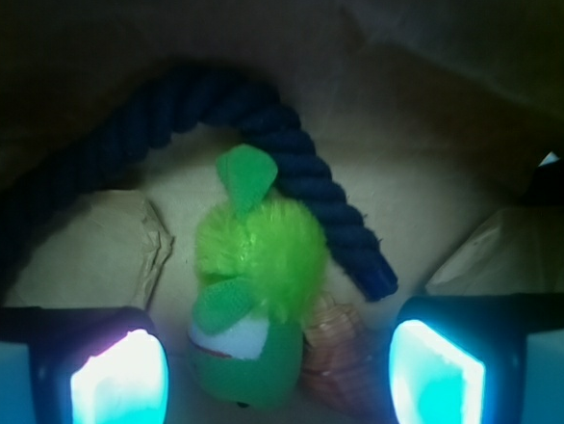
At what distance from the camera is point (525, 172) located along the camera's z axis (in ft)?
0.408

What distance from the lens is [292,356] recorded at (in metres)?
0.087

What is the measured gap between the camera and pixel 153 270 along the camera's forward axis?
4.59 inches

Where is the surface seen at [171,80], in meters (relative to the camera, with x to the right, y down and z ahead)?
(-0.033, -0.039, 0.093)

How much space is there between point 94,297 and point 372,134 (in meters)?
0.122

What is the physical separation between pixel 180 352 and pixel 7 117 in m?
0.099

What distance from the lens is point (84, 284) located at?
0.115 metres

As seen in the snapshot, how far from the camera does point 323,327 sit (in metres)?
0.099

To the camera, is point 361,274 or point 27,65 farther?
point 361,274

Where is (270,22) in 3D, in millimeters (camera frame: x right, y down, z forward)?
(-3, -50, 83)

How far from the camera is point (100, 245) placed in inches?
4.59

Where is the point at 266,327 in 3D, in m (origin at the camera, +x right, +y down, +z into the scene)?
(-0.004, 0.030, 0.082)

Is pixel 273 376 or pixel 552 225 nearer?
pixel 273 376

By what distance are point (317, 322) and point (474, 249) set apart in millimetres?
64

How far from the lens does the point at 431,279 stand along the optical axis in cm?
11.9

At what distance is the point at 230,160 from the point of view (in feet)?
0.318

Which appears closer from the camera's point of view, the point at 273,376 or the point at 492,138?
the point at 273,376

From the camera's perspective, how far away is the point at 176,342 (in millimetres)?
114

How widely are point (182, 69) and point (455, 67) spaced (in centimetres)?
7.9

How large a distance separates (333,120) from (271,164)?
0.034 metres
